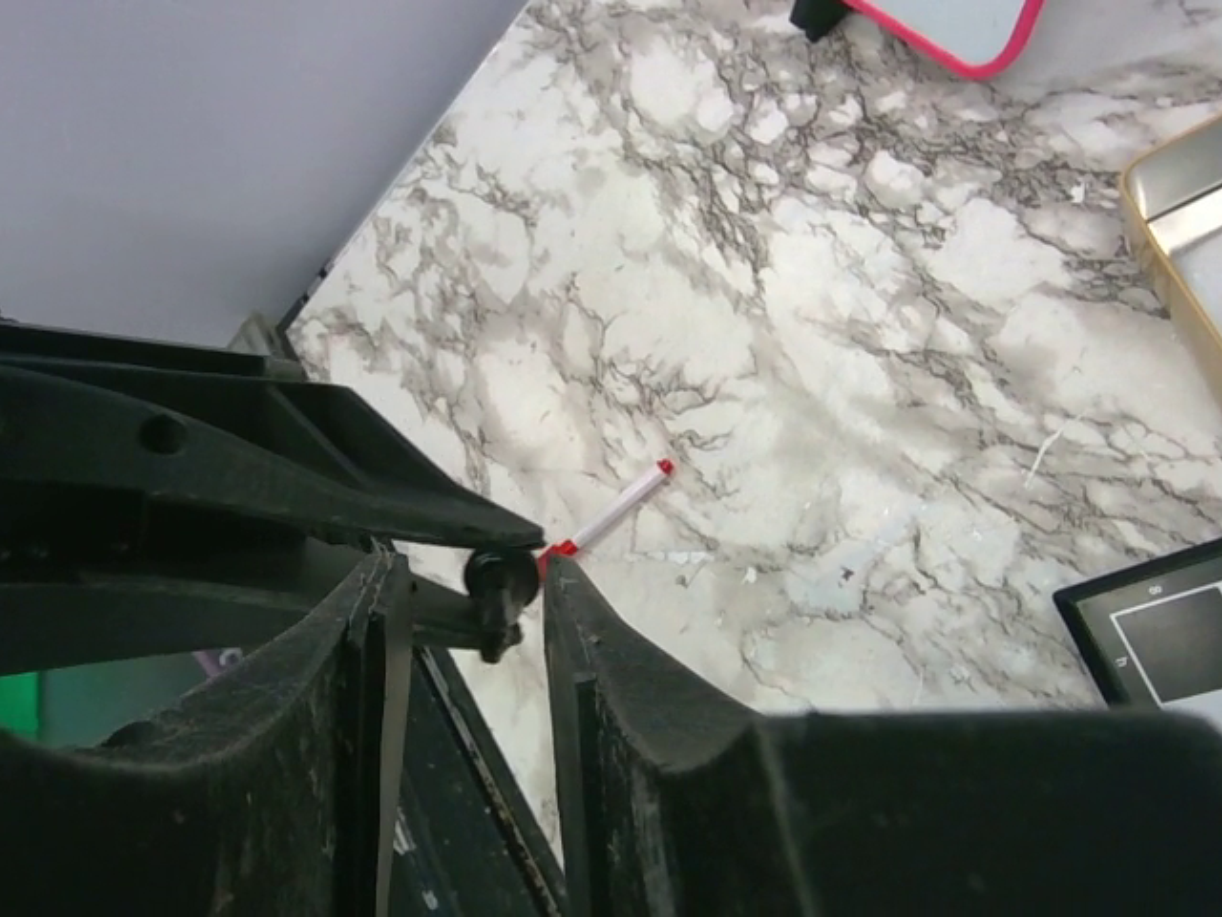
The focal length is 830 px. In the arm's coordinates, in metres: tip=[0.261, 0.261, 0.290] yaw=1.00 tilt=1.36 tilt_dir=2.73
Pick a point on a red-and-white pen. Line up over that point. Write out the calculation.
Red-and-white pen: pixel (638, 491)
Spot straight below the gripper: (905, 722)
Gap right in the image ≈ -0.112 m
Gap up in the image ≈ 0.132 m
Image right, in the arm's axes = (cos(yaw), sin(yaw)) = (cos(1.00), sin(1.00)) = (0.540, 0.841)
Image up, in the arm's axes = (-sin(yaw), cos(yaw)) = (-0.841, 0.540)
Move = gap right × image right + gap up × image up = -0.112 × (0.540, 0.841) + 0.132 × (-0.841, 0.540) = (-0.171, -0.023) m
Target = tip + move = (0.261, 0.261) + (-0.171, -0.023) = (0.090, 0.238) m
Distance to move = √((-0.171)² + (-0.023)²) = 0.173 m
Lined up already (within 0.02 m)? 0.173 ≥ 0.02, so no
